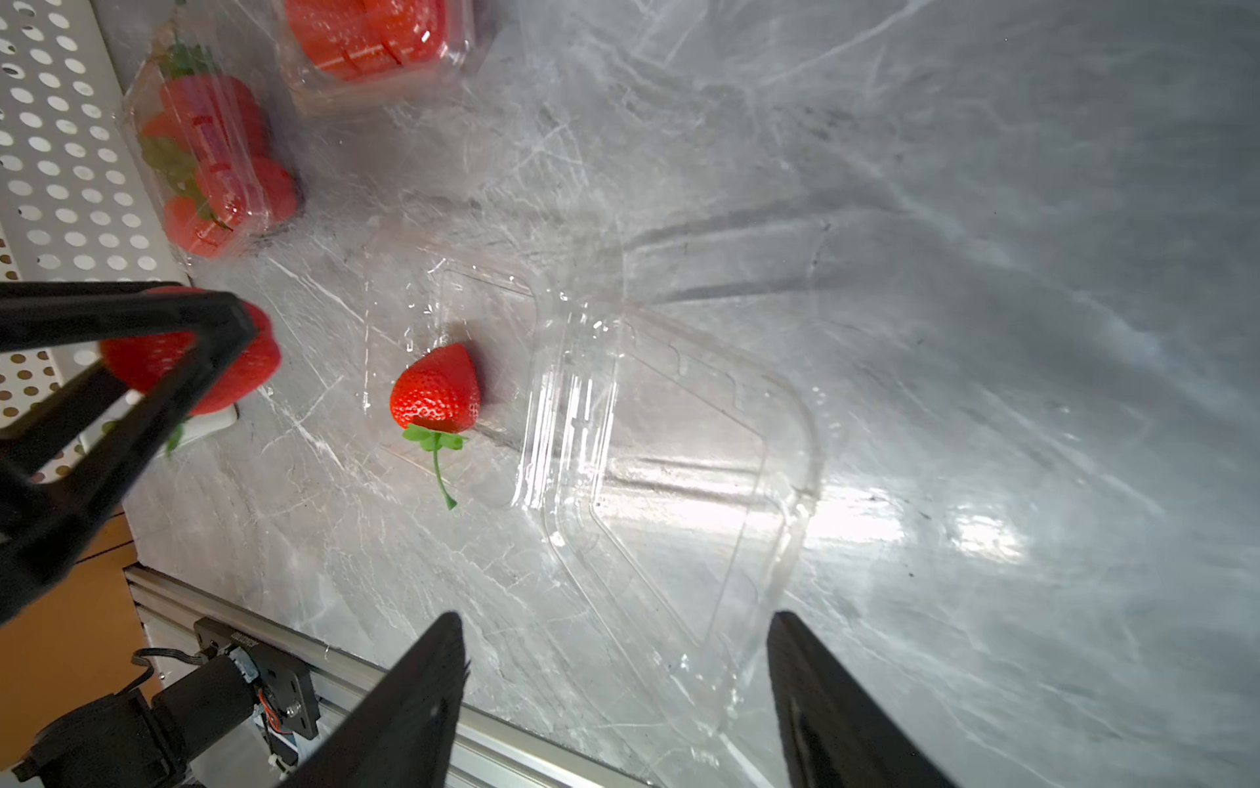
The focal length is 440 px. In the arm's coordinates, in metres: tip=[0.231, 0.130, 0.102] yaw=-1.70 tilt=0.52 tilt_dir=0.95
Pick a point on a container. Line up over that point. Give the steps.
Container: at (640, 436)
Going straight down, the gripper lands at: (725, 472)
Offset right in the picture ≈ -0.036 m
Offset up in the picture ≈ 0.008 m
Picture right, in the arm's axes = (cos(yaw), sin(yaw)) = (cos(-1.70), sin(-1.70)) = (-0.129, -0.992)
Picture up, in the arm's axes = (-sin(yaw), cos(yaw)) = (0.992, -0.129)
Move = offset right × picture right + offset up × picture up = -0.036 × (-0.129, -0.992) + 0.008 × (0.992, -0.129) = (0.013, 0.035) m
Target = tip + move = (0.231, 0.130) + (0.013, 0.035) = (0.244, 0.165) m
Distance to move = √(0.013² + 0.035²) = 0.037 m
Already lined up (within 0.02 m)? 0.037 ≥ 0.02, so no
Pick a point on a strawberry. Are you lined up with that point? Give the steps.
Strawberry: at (138, 359)
Going straight down, the gripper lands at: (725, 472)
Offset right in the picture ≈ -0.157 m
Offset up in the picture ≈ 0.047 m
Picture right, in the arm's axes = (cos(yaw), sin(yaw)) = (cos(-1.70), sin(-1.70)) = (-0.129, -0.992)
Picture up, in the arm's axes = (-sin(yaw), cos(yaw)) = (0.992, -0.129)
Move = offset right × picture right + offset up × picture up = -0.157 × (-0.129, -0.992) + 0.047 × (0.992, -0.129) = (0.067, 0.150) m
Target = tip + move = (0.231, 0.130) + (0.067, 0.150) = (0.298, 0.280) m
Distance to move = √(0.067² + 0.150²) = 0.164 m
Lined up (within 0.02 m)? 0.164 ≥ 0.02, so no
